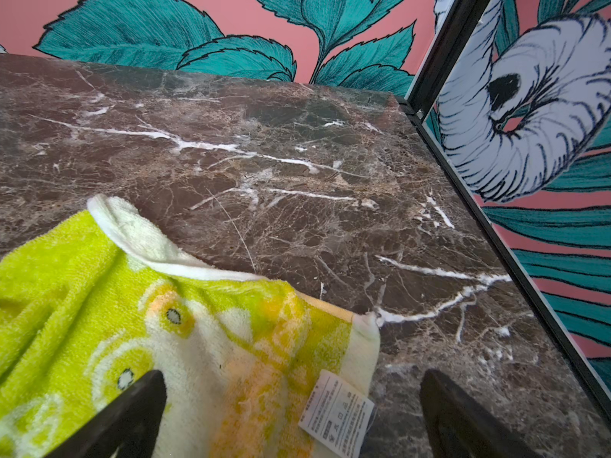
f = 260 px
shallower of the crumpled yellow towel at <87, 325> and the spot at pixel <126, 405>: spot at pixel <126, 405>
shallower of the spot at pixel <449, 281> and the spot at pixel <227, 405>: spot at pixel <227, 405>
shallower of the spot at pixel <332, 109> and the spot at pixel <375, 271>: spot at pixel <375, 271>
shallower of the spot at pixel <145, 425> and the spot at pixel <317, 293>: spot at pixel <145, 425>
